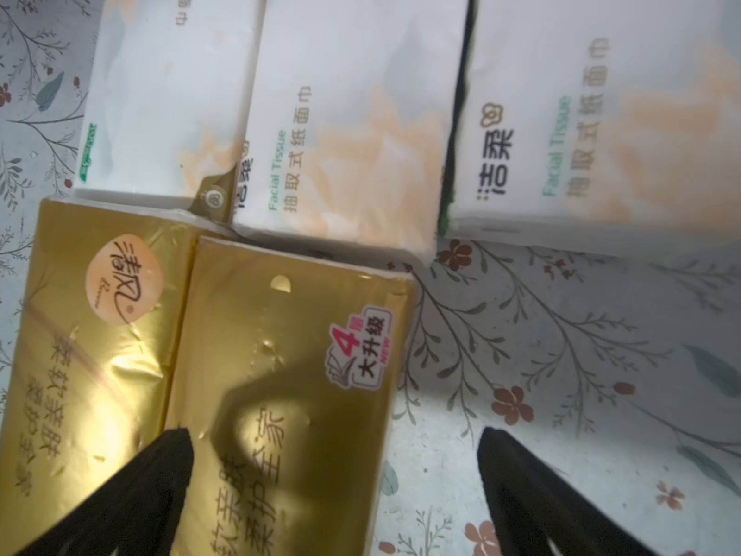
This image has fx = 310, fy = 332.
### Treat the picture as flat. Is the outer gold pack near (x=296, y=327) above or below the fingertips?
Above

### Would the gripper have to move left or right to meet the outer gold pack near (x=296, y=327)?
Left

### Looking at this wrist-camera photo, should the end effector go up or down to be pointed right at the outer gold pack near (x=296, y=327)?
Up

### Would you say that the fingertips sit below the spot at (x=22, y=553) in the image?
No

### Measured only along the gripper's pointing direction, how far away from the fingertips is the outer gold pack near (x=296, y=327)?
Roughly 2.3 centimetres

